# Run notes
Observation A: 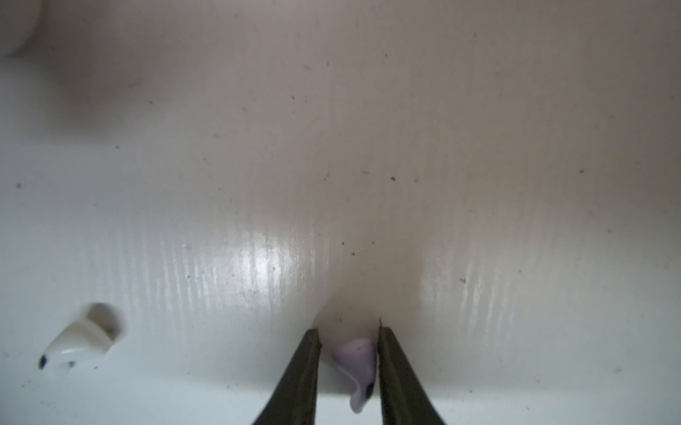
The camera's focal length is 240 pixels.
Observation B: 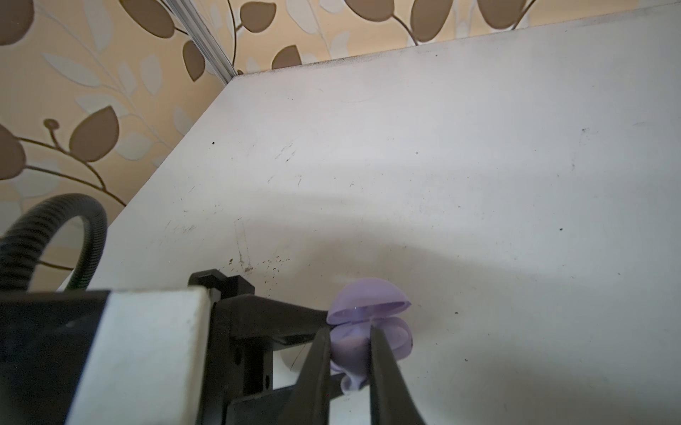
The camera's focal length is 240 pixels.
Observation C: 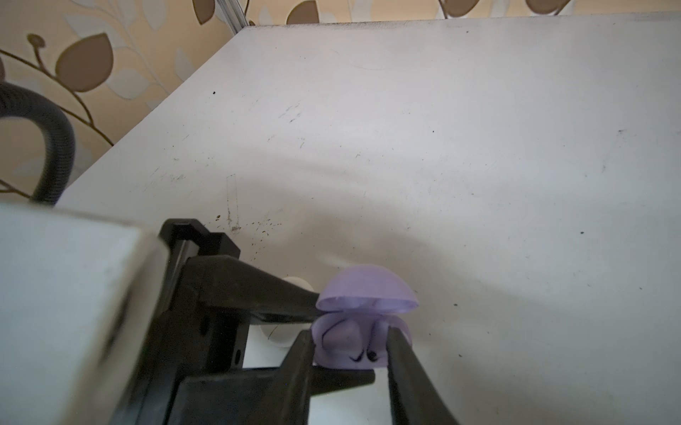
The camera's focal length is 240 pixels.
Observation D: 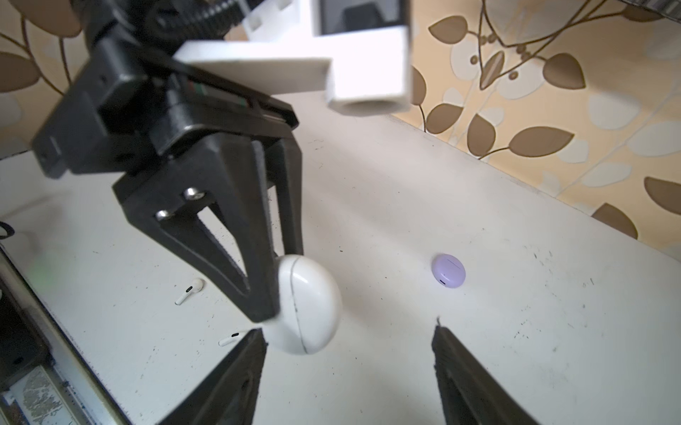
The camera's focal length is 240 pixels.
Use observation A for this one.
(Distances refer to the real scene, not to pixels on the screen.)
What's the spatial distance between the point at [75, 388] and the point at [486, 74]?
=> ~197 mm
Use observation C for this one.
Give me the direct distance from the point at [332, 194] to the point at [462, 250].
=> ~138 mm
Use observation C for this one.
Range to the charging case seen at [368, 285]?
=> ~105 mm
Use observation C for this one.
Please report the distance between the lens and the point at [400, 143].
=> ~281 mm
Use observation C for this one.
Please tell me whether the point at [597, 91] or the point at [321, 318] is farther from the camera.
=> The point at [597, 91]
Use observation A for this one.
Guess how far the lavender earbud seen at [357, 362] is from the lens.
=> ~91 mm
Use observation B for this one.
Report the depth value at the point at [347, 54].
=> ~532 mm
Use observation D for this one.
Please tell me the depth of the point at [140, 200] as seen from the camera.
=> ~104 mm
